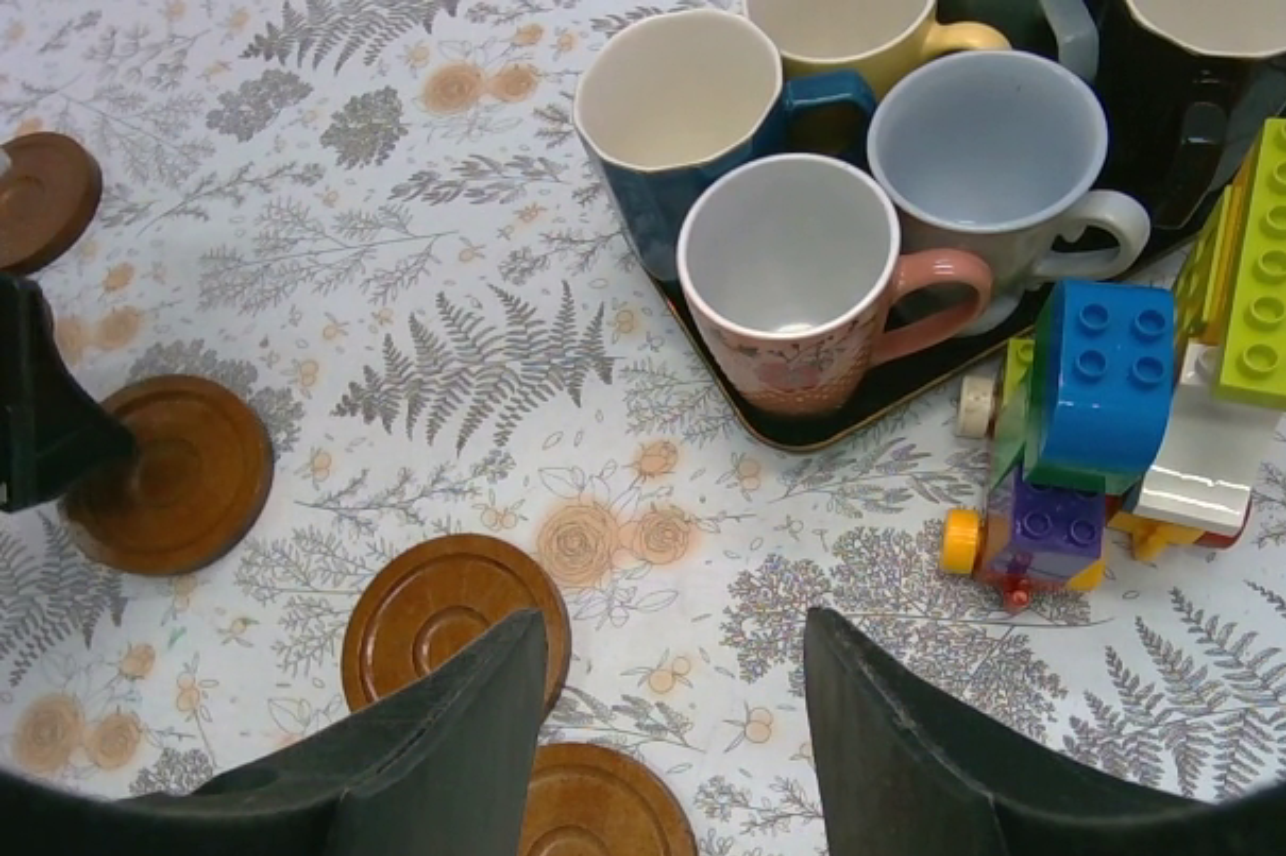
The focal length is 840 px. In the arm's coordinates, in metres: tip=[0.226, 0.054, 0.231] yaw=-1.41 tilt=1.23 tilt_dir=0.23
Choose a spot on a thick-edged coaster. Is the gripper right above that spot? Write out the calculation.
Thick-edged coaster: pixel (166, 510)
Spot straight below the gripper: (780, 739)
Offset right in the picture ≈ -0.311 m
Offset up in the picture ≈ 0.117 m
Picture right, in the arm's axes = (cos(yaw), sin(yaw)) = (cos(-1.41), sin(-1.41)) = (0.160, -0.987)
Picture up, in the arm's axes = (-sin(yaw), cos(yaw)) = (0.987, 0.160)
Move = offset right × picture right + offset up × picture up = -0.311 × (0.160, -0.987) + 0.117 × (0.987, 0.160) = (0.066, 0.326) m
Goal = tip + move = (0.226, 0.054) + (0.066, 0.326) = (0.292, 0.380) m
Distance to move = √(0.066² + 0.326²) = 0.333 m
Lined up (within 0.02 m)? 0.333 ≥ 0.02, so no
